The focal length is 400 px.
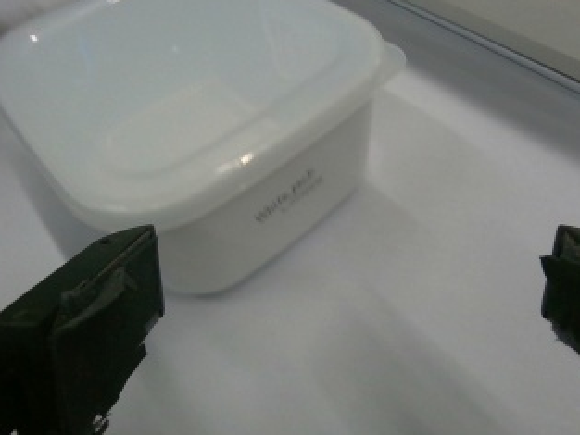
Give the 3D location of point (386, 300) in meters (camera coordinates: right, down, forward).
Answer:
(0.037, 0.032, 0.151)

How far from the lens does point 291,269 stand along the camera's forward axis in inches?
6.43

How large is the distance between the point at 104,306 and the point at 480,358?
0.401 ft

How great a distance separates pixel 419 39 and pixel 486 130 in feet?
0.265

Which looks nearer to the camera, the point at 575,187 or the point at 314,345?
the point at 314,345

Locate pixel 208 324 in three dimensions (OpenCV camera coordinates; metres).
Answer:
(-0.030, 0.041, 0.154)

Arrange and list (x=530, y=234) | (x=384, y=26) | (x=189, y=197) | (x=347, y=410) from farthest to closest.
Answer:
1. (x=384, y=26)
2. (x=530, y=234)
3. (x=347, y=410)
4. (x=189, y=197)

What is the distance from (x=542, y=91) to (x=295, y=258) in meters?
0.159

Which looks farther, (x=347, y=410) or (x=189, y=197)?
(x=347, y=410)

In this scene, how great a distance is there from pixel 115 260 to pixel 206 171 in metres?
0.039

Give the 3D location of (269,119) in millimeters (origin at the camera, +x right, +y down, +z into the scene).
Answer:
(-6, -28, 116)

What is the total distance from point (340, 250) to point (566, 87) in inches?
6.03

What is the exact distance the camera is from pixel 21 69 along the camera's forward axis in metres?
0.140

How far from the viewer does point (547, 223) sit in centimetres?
16.0

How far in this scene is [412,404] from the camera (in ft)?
0.428

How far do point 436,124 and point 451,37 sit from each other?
0.076 meters

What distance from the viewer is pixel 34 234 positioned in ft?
0.614

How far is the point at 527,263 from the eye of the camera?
0.497 feet

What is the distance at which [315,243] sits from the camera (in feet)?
0.552

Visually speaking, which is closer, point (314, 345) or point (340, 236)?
point (314, 345)

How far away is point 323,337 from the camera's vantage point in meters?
0.146

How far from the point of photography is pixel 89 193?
10.6 cm

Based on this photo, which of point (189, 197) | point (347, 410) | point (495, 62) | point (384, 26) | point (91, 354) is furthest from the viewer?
point (384, 26)
